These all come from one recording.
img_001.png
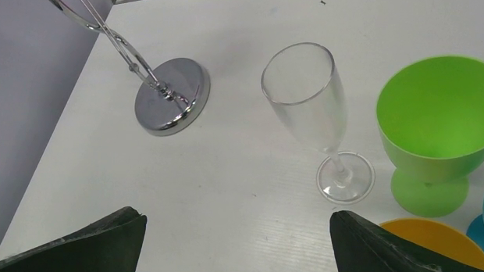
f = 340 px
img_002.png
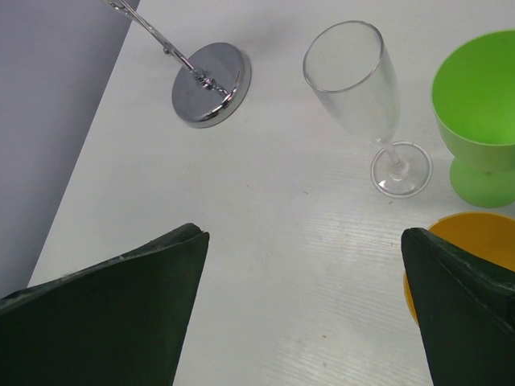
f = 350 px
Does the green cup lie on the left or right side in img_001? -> right
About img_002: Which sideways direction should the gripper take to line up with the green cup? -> right
